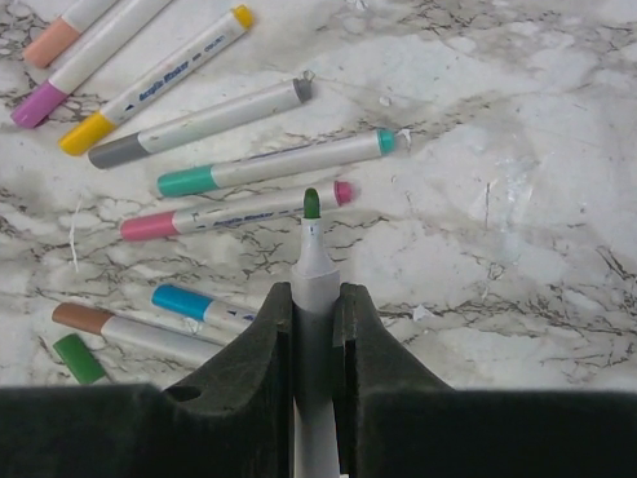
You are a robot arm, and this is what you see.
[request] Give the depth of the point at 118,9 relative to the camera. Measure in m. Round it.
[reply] 0.27
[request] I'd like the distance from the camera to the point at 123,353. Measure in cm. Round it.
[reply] 29
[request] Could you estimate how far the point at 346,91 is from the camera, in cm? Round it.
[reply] 26
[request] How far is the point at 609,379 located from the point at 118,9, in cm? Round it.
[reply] 32
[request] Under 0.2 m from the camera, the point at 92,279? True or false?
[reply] False
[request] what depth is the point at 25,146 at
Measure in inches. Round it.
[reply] 11
